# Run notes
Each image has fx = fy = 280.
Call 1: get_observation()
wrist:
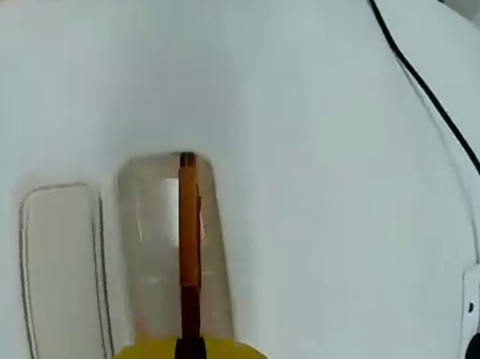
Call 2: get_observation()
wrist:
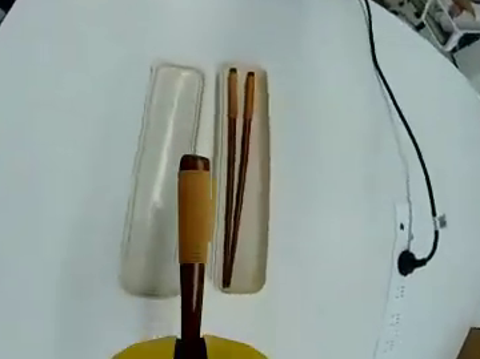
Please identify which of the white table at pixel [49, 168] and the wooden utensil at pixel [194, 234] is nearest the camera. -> The wooden utensil.
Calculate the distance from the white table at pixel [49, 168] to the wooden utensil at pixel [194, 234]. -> About 188 millimetres.
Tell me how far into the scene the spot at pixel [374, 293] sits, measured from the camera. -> About 329 millimetres.
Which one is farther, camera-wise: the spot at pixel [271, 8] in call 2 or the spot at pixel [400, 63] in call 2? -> The spot at pixel [400, 63] in call 2.
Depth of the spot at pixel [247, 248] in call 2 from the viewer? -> About 269 millimetres.
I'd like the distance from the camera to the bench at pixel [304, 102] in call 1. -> About 199 millimetres.
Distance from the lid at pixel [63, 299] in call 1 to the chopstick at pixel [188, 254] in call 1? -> About 80 millimetres.
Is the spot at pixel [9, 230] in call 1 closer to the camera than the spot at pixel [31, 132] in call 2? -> Yes.
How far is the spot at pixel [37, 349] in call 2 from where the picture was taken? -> About 182 millimetres.
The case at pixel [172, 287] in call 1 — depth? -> About 141 millimetres.
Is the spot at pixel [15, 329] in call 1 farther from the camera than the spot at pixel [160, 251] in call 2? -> No.
